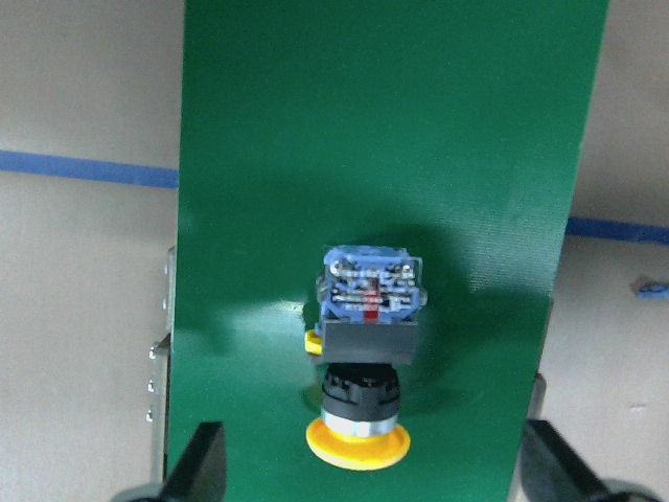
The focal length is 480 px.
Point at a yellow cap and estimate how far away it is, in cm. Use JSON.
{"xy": [347, 452], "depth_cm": 17.3}
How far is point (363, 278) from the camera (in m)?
0.167
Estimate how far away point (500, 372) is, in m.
0.200
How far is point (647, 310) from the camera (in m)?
0.278
